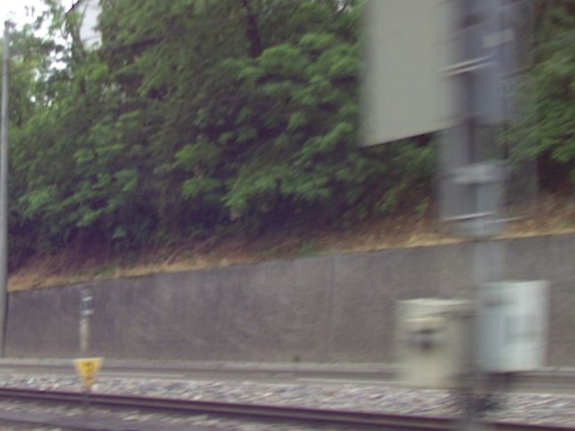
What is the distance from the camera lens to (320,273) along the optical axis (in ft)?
80.5

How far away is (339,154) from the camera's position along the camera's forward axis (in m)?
25.7

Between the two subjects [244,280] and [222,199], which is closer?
[244,280]

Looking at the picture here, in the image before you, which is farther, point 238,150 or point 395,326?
point 238,150

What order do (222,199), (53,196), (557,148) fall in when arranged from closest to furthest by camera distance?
(557,148)
(222,199)
(53,196)

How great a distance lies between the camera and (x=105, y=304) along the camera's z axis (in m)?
27.9

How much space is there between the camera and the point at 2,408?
42.8 ft

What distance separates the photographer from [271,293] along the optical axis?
992 inches

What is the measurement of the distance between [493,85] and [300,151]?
68.2 feet

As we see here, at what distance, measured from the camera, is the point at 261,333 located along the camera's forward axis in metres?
25.1

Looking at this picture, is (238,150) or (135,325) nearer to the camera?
(135,325)

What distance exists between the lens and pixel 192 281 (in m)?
26.5

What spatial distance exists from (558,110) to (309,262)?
6750 mm

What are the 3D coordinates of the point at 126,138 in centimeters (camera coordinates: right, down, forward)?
(-528, -253, 2929)

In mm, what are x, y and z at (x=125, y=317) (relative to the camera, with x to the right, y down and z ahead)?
(-5019, 3078, 27486)

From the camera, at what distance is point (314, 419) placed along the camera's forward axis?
449 inches

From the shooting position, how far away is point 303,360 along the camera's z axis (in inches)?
956

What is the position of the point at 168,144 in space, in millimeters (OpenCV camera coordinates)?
(-3825, -2236, 28611)

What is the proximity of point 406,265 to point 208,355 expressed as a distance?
623cm

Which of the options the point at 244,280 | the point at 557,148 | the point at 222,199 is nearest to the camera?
the point at 557,148

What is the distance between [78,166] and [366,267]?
43.3ft

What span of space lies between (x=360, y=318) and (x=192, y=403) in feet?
39.3

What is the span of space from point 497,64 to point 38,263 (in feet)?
95.8
